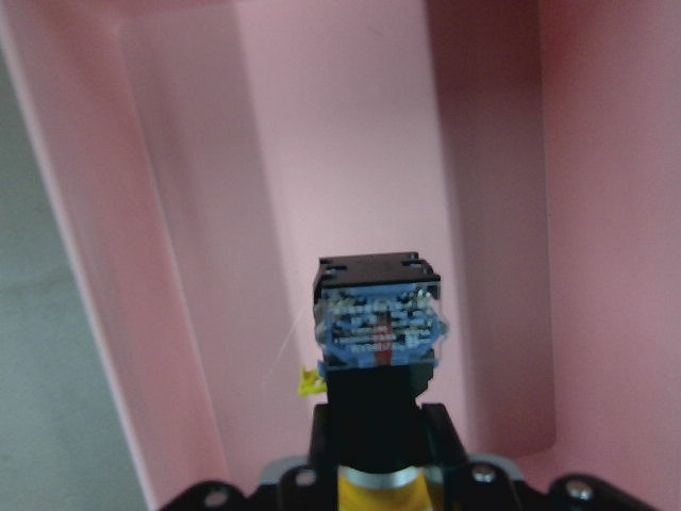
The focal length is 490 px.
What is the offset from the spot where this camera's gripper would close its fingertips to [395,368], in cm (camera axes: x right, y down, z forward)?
(0.2, -2.8, -2.7)

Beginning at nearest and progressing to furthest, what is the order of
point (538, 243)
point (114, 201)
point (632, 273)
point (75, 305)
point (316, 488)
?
point (316, 488)
point (114, 201)
point (632, 273)
point (75, 305)
point (538, 243)

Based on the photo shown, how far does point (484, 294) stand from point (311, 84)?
15.6cm

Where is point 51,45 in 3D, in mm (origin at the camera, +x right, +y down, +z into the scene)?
(-102, -75, 173)

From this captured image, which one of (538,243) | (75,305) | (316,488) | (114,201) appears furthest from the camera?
(538,243)

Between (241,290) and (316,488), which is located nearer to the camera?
(316,488)

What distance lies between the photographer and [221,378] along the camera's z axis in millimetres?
285

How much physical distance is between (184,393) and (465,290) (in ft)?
0.548

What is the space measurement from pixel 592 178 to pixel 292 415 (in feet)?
0.700

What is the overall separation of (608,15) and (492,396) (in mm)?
220

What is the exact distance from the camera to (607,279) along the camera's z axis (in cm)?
26.0

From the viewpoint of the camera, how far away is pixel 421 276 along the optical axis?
132 mm

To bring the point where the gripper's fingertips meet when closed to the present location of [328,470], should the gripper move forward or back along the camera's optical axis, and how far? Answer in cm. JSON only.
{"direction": "back", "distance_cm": 4.1}

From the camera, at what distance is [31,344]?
0.889ft

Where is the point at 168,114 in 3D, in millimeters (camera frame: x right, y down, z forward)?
(-87, -72, 247)

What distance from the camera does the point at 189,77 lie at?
9.61 inches

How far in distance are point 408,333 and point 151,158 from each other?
18.1 cm

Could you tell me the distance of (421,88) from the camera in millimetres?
263

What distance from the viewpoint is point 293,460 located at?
12.2cm

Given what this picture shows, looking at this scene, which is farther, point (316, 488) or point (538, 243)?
point (538, 243)

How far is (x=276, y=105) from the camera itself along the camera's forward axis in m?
0.254

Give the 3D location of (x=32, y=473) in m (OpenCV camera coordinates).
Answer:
(-0.182, 0.127, 0.289)

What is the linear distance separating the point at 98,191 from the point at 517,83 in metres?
0.216

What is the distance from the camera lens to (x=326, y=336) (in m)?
0.131

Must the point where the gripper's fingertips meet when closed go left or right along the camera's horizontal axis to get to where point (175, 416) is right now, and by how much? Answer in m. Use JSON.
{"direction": "left", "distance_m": 0.091}

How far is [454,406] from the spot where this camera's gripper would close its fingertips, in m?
0.168

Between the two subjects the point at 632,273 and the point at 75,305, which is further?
the point at 75,305
